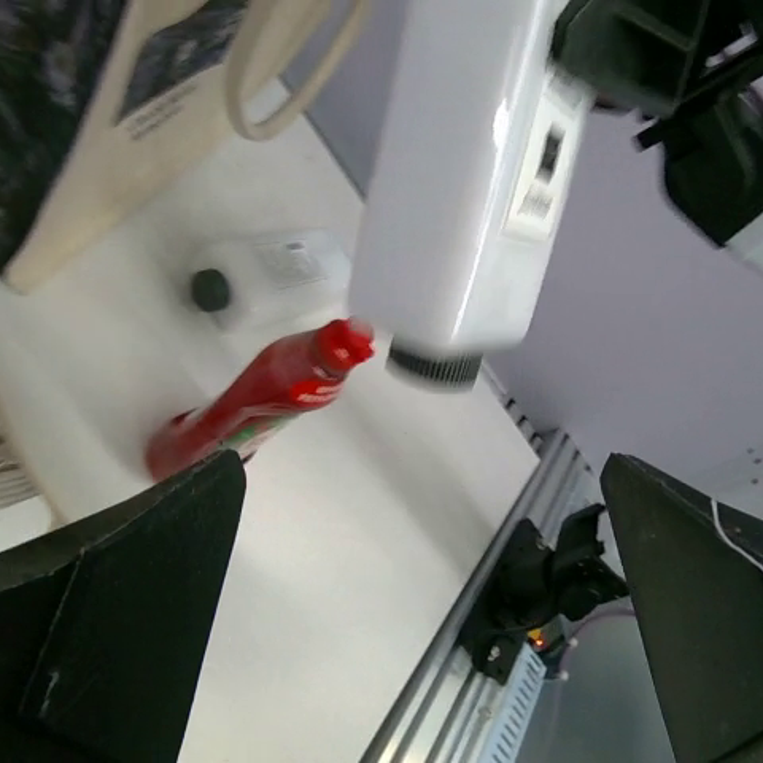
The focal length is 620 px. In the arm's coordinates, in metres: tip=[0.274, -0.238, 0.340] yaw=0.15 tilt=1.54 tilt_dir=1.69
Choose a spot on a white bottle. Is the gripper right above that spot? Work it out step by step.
White bottle: pixel (277, 278)
Where the gripper would land: (7, 684)
Error right in the image ≈ 0.075 m
Error up in the image ≈ 0.342 m
Image right, in the arm's axes = (cos(yaw), sin(yaw)) = (cos(0.15), sin(0.15)) = (0.989, 0.149)
Image up, in the arm's axes = (-sin(yaw), cos(yaw)) = (-0.149, 0.989)
Move = error right × image right + error up × image up = 0.075 × (0.989, 0.149) + 0.342 × (-0.149, 0.989) = (0.023, 0.349) m
New position = tip + move = (0.274, -0.238) + (0.023, 0.349) = (0.297, 0.111) m
Distance to move = √(0.023² + 0.349²) = 0.350 m
Lined up (within 0.02 m)? 0.350 ≥ 0.02, so no
